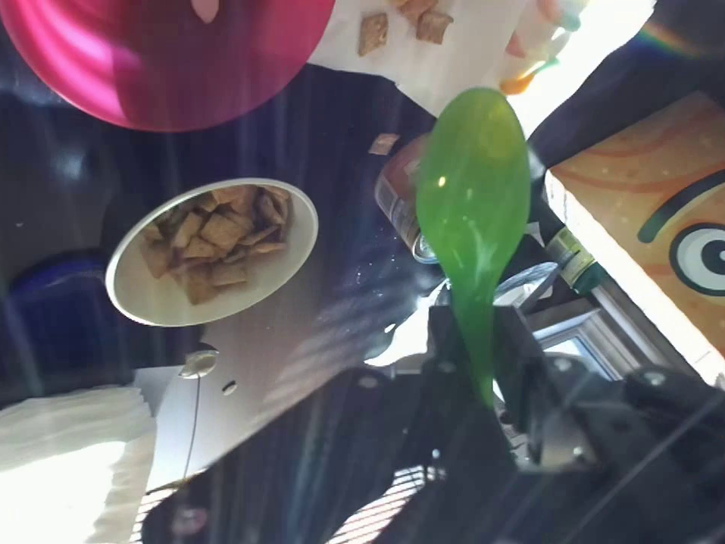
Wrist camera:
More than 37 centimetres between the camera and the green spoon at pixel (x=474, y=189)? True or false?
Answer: false
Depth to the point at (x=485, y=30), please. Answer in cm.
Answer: 34.6 centimetres
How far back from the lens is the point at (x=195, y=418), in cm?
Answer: 59.8 centimetres
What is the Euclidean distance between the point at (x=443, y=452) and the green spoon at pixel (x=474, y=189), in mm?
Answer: 80 millimetres
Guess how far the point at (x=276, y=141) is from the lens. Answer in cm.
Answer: 34.4 centimetres
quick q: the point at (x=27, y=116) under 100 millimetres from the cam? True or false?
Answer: false
